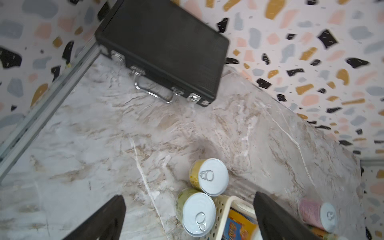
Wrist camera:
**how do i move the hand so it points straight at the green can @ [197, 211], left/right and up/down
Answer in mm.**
Right: 17 mm, down: 180 mm

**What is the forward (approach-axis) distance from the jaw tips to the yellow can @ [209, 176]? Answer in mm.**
About 154 mm

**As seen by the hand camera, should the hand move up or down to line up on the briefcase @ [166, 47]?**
Up

